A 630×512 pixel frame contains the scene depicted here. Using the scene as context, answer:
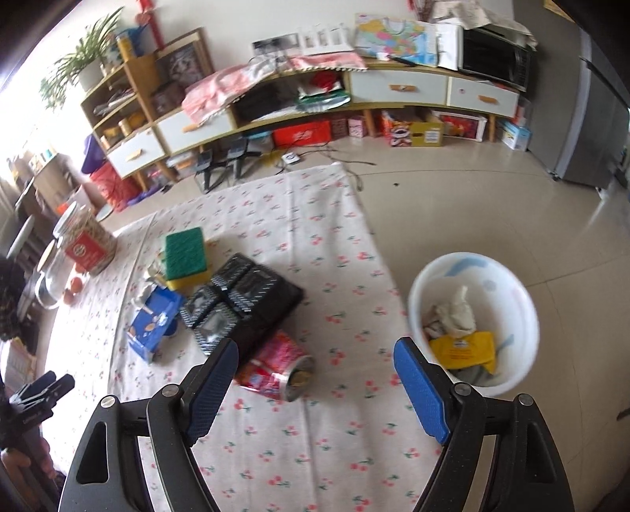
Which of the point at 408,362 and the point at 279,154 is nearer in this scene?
the point at 408,362

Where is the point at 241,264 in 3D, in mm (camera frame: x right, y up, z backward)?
(-81, 14, -253)

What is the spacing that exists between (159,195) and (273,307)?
1.337 m

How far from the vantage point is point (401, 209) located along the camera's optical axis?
753 millimetres

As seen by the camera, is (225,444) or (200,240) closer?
(225,444)

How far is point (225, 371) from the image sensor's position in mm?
92

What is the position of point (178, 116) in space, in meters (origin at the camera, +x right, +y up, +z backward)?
(-0.636, 0.739, -0.799)

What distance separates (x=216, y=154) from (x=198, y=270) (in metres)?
1.006

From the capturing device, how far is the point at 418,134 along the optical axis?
2.996 feet

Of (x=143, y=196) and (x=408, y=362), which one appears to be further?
(x=143, y=196)

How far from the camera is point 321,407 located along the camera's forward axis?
7.90 inches

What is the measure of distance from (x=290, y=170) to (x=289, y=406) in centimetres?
96.6

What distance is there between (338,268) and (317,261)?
26mm

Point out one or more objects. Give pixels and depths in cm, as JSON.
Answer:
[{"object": "white bin", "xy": [473, 319], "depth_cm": 29.1}, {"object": "can", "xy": [275, 368], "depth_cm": 18.7}]

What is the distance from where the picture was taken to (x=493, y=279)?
0.912ft

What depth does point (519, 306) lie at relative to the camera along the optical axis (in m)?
0.244

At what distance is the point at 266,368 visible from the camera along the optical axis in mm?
196

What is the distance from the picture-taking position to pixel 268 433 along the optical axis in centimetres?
19.1
